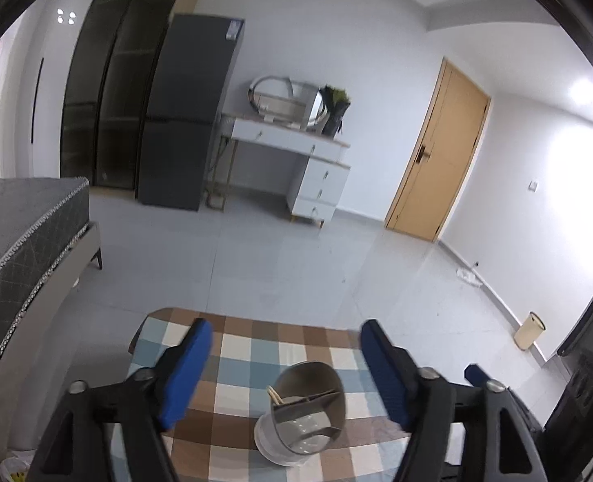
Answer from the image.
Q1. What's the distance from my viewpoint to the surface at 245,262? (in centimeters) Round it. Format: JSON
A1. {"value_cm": 140}

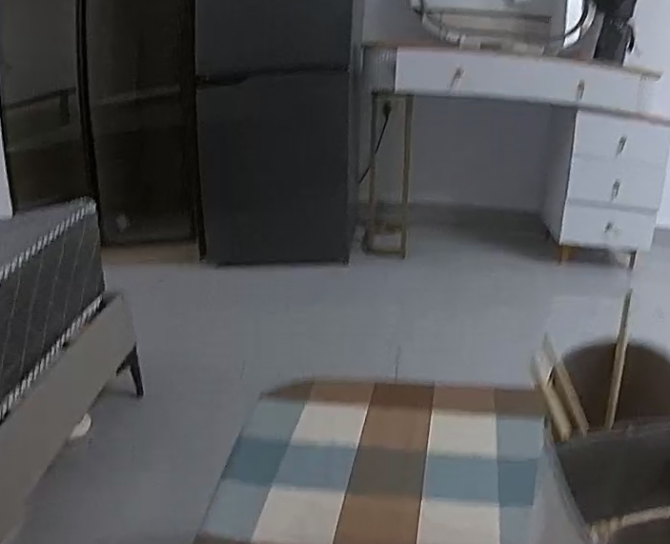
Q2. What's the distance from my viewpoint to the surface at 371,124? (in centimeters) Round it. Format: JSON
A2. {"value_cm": 222}

